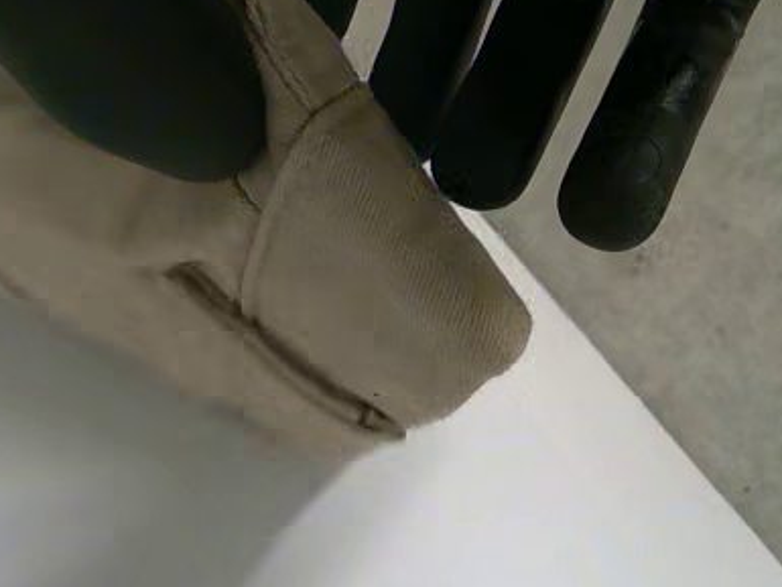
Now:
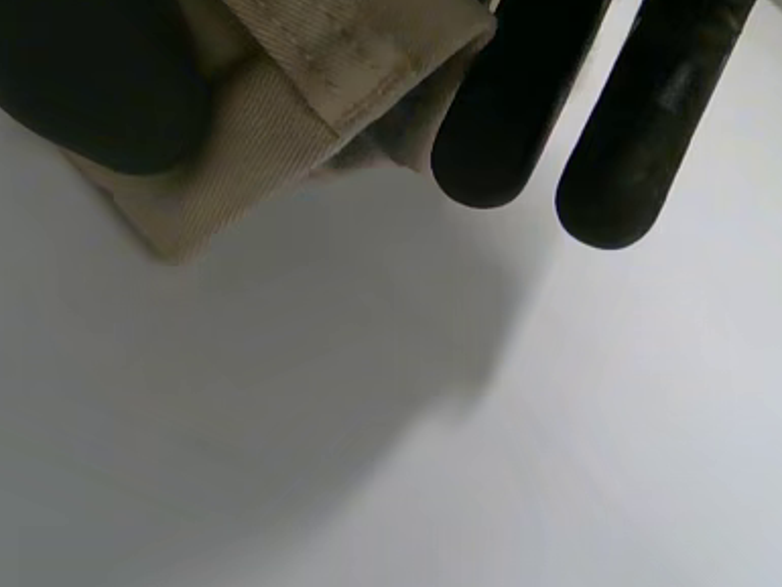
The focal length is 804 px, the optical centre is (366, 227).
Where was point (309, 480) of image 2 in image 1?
out of view
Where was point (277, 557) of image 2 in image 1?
out of view
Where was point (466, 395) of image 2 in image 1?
out of view
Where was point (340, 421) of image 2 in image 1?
out of view
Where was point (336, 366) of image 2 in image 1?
out of view
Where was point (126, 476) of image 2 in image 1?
out of view
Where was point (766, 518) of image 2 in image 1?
out of view
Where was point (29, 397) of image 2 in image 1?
out of view
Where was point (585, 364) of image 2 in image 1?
out of view
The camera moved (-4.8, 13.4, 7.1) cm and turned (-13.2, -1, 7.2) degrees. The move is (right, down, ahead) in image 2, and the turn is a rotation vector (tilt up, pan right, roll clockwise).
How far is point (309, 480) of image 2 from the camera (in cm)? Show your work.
Same point in image 1: out of view, so can't triangulate
Depth: about 23.4 cm
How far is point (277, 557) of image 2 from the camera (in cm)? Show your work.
Same point in image 1: out of view, so can't triangulate
Depth: about 22.1 cm
